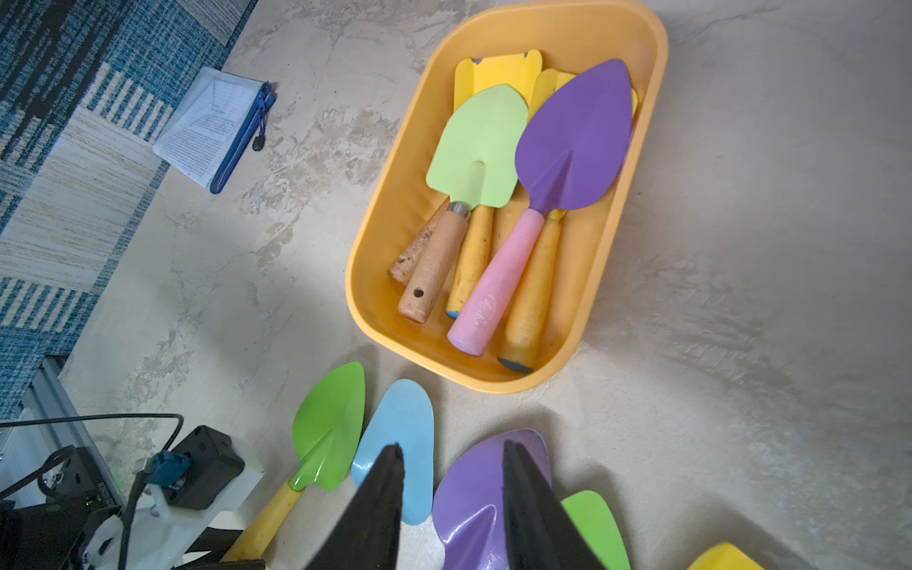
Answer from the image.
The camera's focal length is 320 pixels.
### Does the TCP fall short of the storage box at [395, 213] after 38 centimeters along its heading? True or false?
False.

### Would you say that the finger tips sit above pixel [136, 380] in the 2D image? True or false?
False.

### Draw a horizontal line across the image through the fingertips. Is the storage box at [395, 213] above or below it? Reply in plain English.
In the image, the storage box at [395, 213] is above the fingertips.

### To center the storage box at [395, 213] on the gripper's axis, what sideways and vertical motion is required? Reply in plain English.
I'd say 4.5 centimeters to the left and 2.0 centimeters up.

